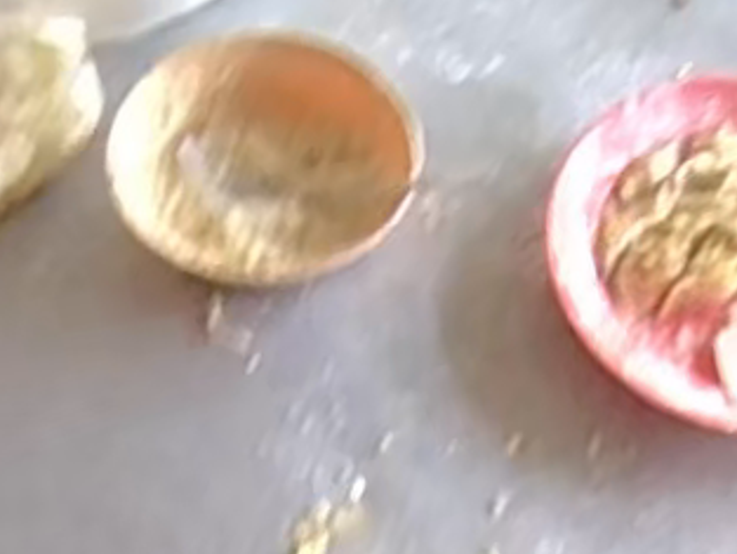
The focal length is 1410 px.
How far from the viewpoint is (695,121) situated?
73.9 cm

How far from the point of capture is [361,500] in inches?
25.59

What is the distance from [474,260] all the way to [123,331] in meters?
0.174

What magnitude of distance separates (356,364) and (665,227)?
170 millimetres

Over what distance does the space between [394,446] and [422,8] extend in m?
0.273

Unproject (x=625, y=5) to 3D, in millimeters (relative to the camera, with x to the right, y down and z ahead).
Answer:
(147, -155, 805)

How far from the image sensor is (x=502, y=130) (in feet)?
2.504

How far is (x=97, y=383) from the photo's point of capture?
2.205ft

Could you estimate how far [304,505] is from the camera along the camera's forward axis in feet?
2.120

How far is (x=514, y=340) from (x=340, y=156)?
133 millimetres

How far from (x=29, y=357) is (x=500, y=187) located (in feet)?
0.814

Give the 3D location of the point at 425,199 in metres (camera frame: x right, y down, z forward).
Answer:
(0.029, -0.040, 0.732)

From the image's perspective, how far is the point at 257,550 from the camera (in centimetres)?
63.4

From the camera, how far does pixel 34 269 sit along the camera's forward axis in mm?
709

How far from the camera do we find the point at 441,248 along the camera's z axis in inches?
28.24

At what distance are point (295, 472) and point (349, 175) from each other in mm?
163

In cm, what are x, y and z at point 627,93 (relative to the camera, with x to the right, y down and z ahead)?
(13.7, -9.7, 74.5)

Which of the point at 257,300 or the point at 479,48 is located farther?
the point at 479,48

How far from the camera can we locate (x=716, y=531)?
25.35 inches

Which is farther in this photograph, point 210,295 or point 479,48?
point 479,48
